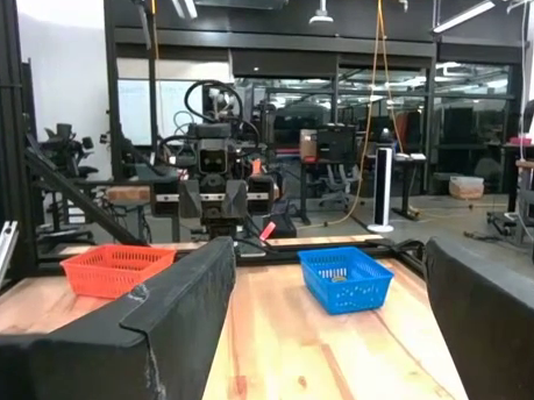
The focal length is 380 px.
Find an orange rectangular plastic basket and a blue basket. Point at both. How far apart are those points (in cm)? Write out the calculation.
Orange rectangular plastic basket: at (108, 270), depth ≈ 58.9 cm
Blue basket: at (362, 287), depth ≈ 56.0 cm
Gap across the image ≈ 39.1 cm
Depth gap = 58.9 - 56.0 = 2.9 cm
Straight-line distance = √(gap across the image² + depth gap²) = √(39.1² + 2.9²) = 39.2 cm
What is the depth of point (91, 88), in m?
2.613
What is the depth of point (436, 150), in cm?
497.0
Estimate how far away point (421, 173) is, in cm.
519.2
